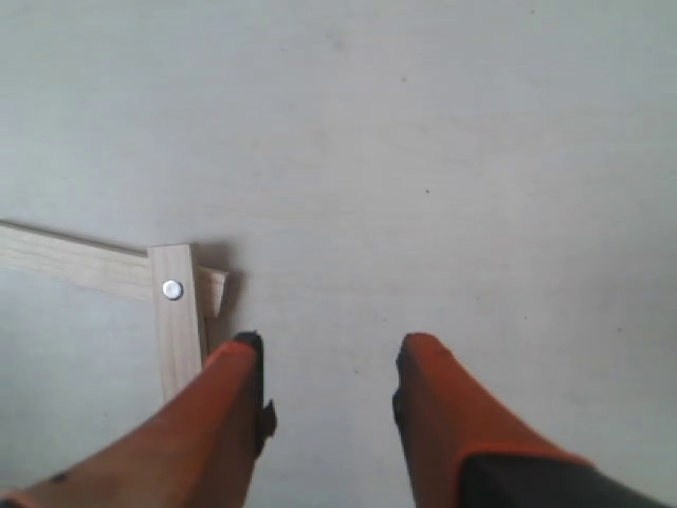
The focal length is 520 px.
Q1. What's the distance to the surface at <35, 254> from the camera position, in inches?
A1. about 8.7 inches

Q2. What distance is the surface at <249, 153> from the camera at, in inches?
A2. about 8.5 inches

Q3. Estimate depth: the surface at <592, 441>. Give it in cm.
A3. about 20.0 centimeters

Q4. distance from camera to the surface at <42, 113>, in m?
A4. about 0.227 meters

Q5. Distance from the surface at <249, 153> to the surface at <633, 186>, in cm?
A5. about 14.9 centimeters

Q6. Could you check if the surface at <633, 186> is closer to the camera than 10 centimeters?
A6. no

